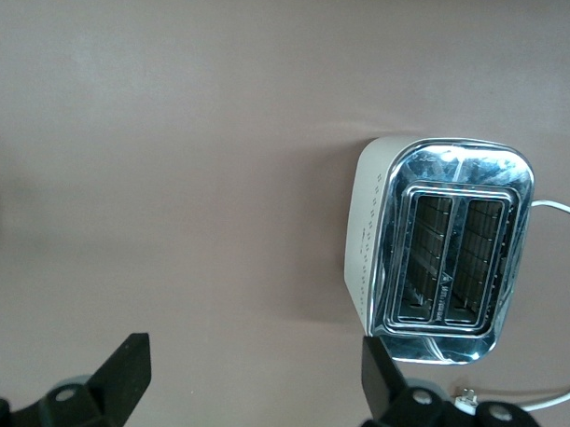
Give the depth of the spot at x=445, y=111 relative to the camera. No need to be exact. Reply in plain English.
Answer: About 512 mm.
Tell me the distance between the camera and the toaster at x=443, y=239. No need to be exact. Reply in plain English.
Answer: The toaster at x=443, y=239 sits about 376 mm away.
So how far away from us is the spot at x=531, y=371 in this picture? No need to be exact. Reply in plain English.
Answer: I'd estimate 600 mm.
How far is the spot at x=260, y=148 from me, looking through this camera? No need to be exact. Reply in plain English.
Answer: Roughly 521 mm from the viewpoint.
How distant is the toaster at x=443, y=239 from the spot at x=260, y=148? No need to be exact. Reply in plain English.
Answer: Approximately 275 mm.
